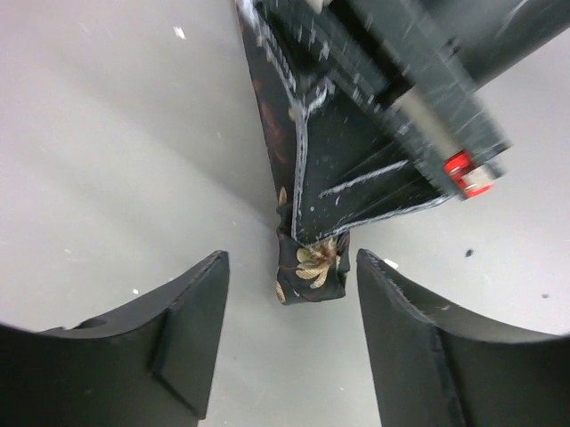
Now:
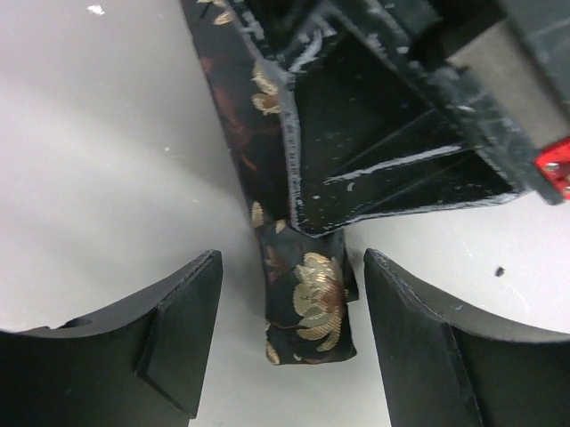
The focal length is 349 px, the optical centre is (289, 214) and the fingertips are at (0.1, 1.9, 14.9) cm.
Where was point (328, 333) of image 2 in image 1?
[318, 274]
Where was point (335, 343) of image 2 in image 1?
[323, 281]
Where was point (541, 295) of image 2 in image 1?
[500, 274]
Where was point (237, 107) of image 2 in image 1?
[277, 113]
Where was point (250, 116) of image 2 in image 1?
[286, 119]
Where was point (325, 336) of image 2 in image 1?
[316, 276]
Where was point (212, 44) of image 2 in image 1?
[262, 73]
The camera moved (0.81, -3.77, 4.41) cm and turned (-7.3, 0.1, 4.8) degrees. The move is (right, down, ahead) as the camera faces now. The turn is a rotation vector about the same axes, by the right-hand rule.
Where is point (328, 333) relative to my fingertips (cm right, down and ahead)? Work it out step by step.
Same point in image 1: (318, 274)
Lens distortion: small
Corrected for the turn = (318, 274) rotated by (7.3, -0.1, -4.8) degrees = (320, 226)
Parallax in y = 226 − 333 = -107 px
Pixels from centre = 226 − 214 = 12 px
Depth = (focal length × move down − pixels from centre × move ahead) ÷ parallax = (349 × (-3.77) − 12 × 4.41) ÷ (-107) = (-1315.73 − 52.92) ÷ (-107) = -1368.65 ÷ (-107) = 12.8 cm
Right of the camera = (x − centre x) × depth ÷ focal length = (328 − 289) × 12.8 ÷ 349 = 1.4 cm
Down from the camera = (y − centre y) × depth ÷ focal length = (333 − 214) × 12.8 ÷ 349 = 4.4 cm
Offset = (right, down, depth) − fingertips = (1.4, 4.4, 12.8) − (0.1, 1.9, 14.9) = (1.3, 2.5, -2.1) cm
Between the fingers? maybe
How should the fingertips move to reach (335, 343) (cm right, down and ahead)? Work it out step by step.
Same point in image 1: (323, 281)
Lens distortion: small
Corrected for the turn = (323, 281) rotated by (7.3, -0.1, -4.8) degrees = (325, 233)
Parallax in y = 233 − 343 = -110 px
Pixels from centre = 233 − 214 = 19 px
Depth = (focal length × move down − pixels from centre × move ahead) ÷ parallax = (349 × (-3.77) − 19 × 4.41) ÷ (-110) = (-1315.73 − 83.79) ÷ (-110) = -1399.52 ÷ (-110) = 12.7 cm
Right of the camera = (x − centre x) × depth ÷ focal length = (335 − 289) × 12.7 ÷ 349 = 1.7 cm
Down from the camera = (y − centre y) × depth ÷ focal length = (343 − 214) × 12.7 ÷ 349 = 4.7 cm
Offset = (right, down, depth) − fingertips = (1.7, 4.7, 12.7) − (0.1, 1.9, 14.9) = (1.6, 2.8, -2.2) cm
Between the fingers? maybe
